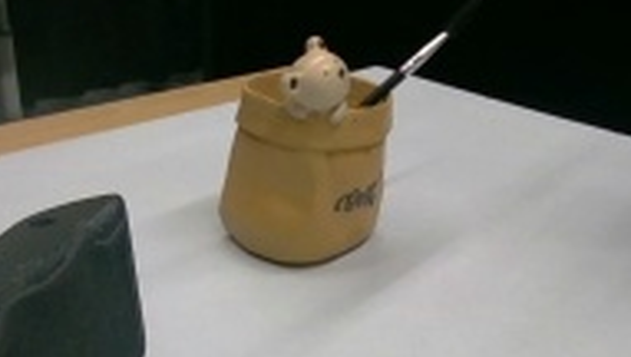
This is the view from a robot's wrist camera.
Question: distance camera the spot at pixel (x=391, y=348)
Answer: The spot at pixel (x=391, y=348) appears at a camera distance of 11.5 in.

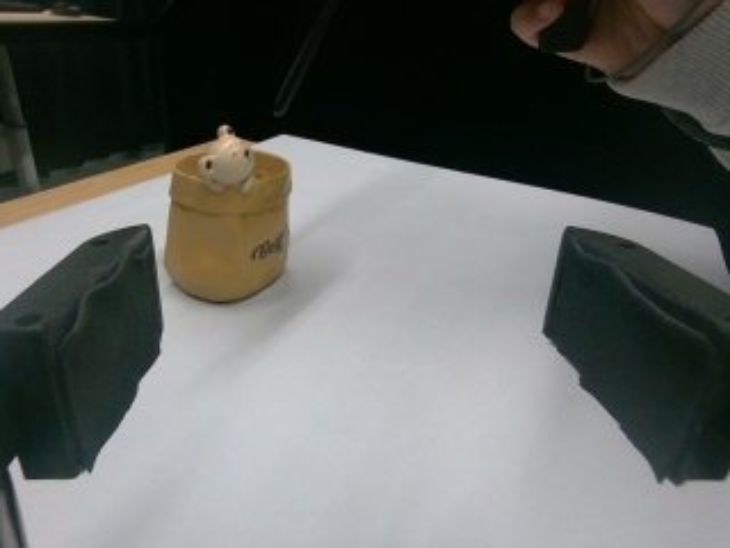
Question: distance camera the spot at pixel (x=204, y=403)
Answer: The spot at pixel (x=204, y=403) appears at a camera distance of 9.1 in.

